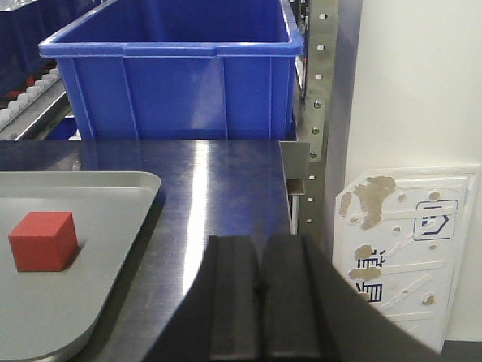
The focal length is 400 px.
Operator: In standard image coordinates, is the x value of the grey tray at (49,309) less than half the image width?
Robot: Yes
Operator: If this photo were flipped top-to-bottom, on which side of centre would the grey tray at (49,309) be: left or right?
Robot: Left
